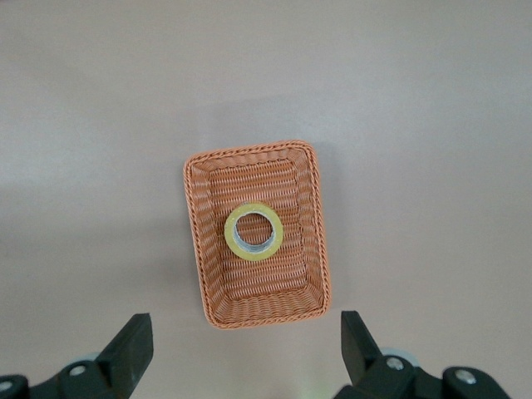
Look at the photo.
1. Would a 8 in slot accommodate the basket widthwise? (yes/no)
No.
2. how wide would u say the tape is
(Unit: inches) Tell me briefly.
roughly 4.4 in
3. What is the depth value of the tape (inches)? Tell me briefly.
About 24.6 in from the camera.
